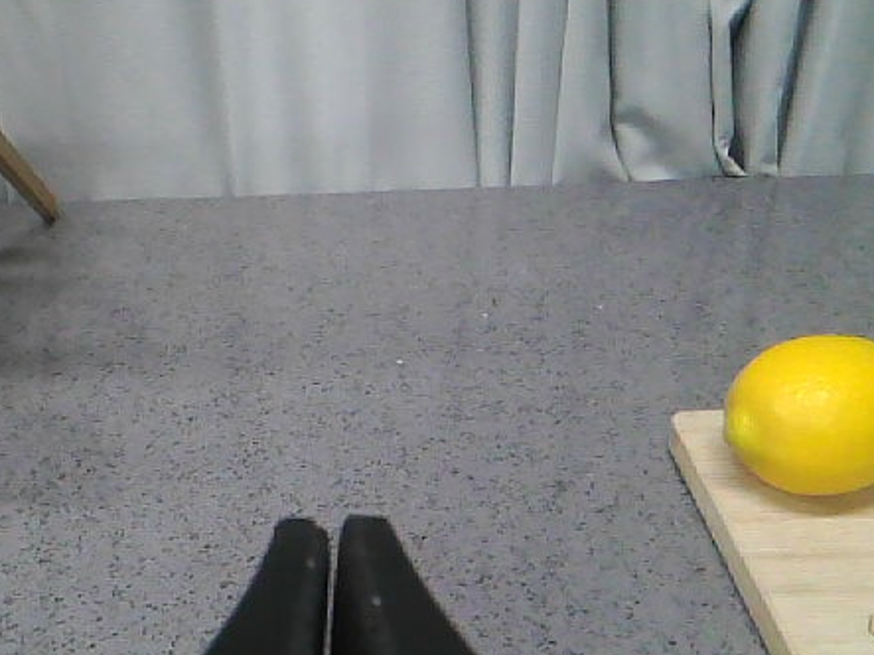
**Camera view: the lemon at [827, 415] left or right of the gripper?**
right

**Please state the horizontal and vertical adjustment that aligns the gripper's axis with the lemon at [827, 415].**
19.9 cm right, then 10.2 cm down

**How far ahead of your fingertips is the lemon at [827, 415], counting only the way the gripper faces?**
approximately 24.9 cm

